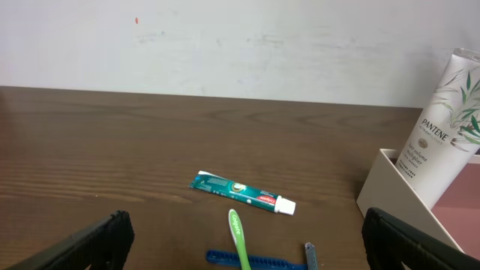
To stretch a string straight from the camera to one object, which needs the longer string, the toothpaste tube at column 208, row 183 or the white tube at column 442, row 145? the toothpaste tube
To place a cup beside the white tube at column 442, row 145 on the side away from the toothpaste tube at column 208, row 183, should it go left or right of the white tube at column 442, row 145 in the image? right
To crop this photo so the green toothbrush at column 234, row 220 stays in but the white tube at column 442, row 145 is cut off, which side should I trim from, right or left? right
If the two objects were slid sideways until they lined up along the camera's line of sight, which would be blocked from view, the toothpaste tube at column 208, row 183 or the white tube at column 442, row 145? the toothpaste tube
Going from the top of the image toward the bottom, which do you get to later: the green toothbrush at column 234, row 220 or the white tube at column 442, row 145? the green toothbrush
